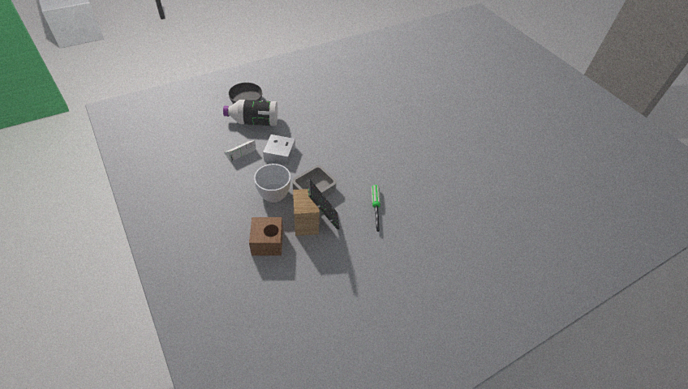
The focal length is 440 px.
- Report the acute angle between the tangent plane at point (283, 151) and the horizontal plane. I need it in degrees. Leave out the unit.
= 1
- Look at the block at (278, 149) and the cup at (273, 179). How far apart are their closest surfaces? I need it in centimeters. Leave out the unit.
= 6.6
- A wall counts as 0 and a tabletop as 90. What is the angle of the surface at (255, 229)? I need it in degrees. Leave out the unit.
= 90
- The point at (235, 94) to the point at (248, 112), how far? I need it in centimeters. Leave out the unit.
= 16.3
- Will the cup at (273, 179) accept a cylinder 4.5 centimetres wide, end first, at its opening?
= yes
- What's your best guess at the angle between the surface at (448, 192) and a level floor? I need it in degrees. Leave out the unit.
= 0
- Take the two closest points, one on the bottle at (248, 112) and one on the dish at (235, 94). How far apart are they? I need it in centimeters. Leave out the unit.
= 1.2
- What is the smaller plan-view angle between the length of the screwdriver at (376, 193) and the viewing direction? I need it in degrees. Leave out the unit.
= 4
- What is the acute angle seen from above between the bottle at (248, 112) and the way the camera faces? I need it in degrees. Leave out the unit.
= 87
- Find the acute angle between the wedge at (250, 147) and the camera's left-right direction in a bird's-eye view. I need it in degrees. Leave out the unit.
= 38
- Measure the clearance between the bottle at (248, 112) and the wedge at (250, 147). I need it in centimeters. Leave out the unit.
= 5.5
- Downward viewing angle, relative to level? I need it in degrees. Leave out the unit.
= 50
